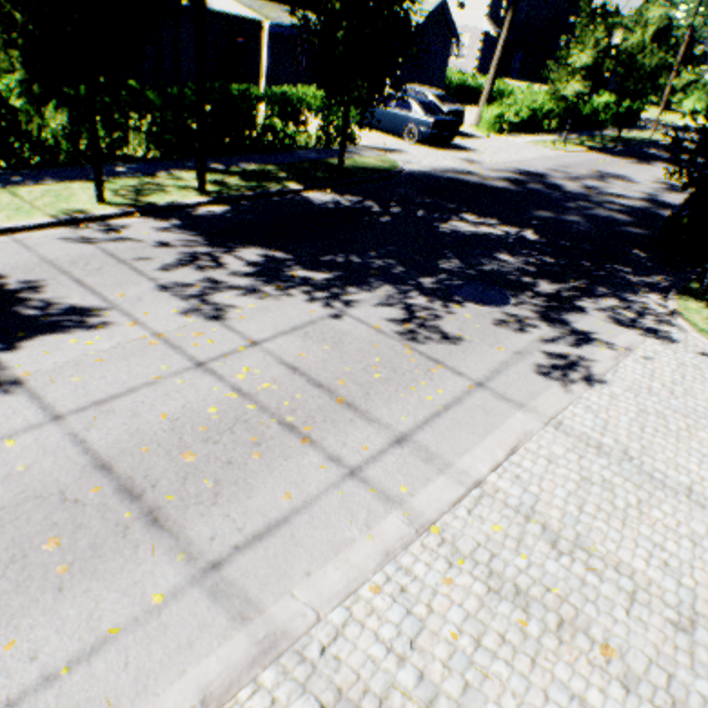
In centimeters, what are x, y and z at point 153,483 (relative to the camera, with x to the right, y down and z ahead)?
(-192, 126, 574)

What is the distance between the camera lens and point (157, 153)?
651 inches

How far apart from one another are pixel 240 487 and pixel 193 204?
8843 mm

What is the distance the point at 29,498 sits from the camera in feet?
17.8

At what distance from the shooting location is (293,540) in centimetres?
530

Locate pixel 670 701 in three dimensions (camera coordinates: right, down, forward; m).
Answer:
(2.47, 2.70, 4.30)

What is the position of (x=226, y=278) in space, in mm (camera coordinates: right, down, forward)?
(-2132, -1267, 10040)

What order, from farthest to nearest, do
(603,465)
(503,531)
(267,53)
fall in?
1. (267,53)
2. (603,465)
3. (503,531)

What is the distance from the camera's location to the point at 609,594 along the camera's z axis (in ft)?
16.7

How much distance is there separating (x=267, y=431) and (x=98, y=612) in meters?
2.56

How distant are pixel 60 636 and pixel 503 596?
137 inches

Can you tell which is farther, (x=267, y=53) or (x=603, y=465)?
(x=267, y=53)

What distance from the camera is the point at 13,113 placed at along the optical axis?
1267 cm

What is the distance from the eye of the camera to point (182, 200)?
511 inches

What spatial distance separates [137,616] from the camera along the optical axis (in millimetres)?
4524

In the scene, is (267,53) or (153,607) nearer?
(153,607)

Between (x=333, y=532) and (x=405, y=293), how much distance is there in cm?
586

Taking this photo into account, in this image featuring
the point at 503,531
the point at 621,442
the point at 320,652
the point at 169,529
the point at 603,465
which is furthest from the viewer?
the point at 621,442

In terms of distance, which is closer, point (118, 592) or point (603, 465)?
point (118, 592)

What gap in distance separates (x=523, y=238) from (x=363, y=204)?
4164 mm

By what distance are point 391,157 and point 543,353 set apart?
13.0 meters

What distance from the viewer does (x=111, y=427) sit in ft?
21.0

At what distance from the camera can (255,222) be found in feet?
41.8
